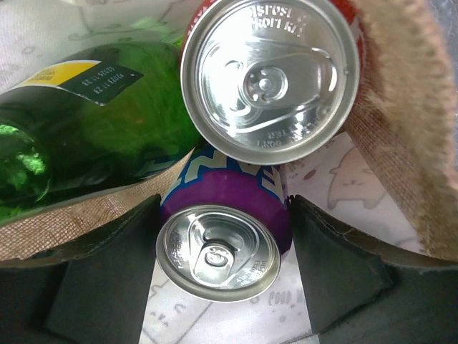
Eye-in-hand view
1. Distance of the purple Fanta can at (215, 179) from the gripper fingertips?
38 millimeters
